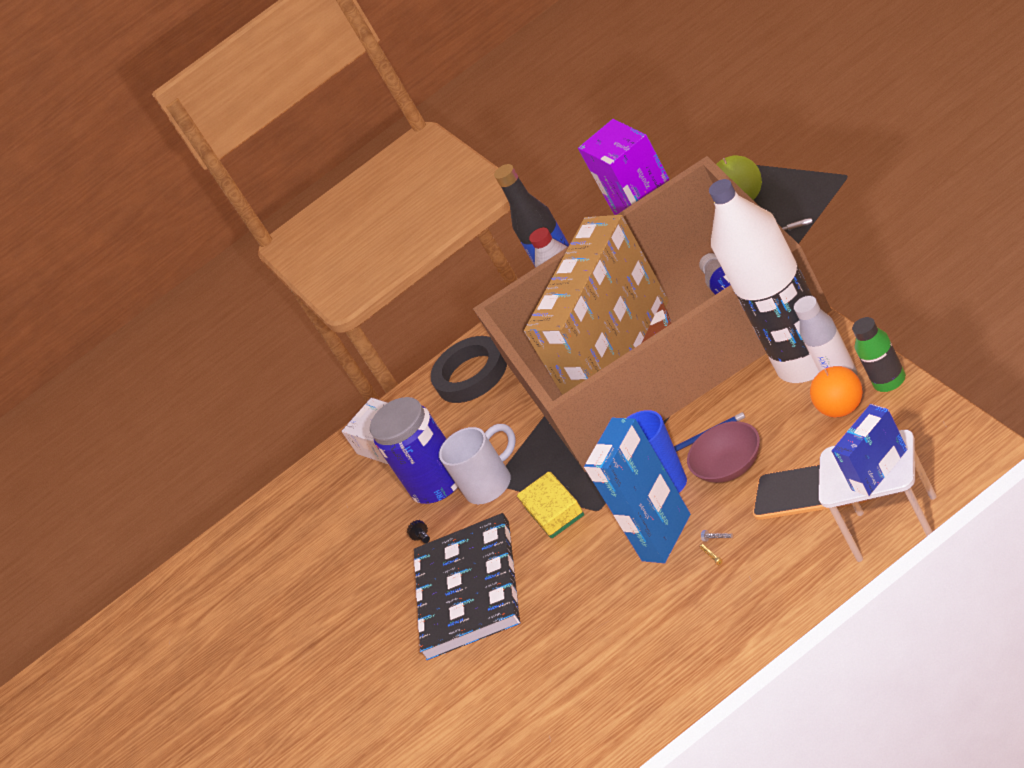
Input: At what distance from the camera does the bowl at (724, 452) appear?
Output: Around 3.00 metres
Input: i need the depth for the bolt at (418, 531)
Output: Around 3.14 metres
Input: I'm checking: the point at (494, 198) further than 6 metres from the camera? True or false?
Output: False
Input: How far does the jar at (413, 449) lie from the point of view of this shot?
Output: Around 3.13 metres
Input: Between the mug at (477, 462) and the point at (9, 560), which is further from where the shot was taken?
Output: The point at (9, 560)
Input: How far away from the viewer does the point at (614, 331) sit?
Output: Around 3.17 metres
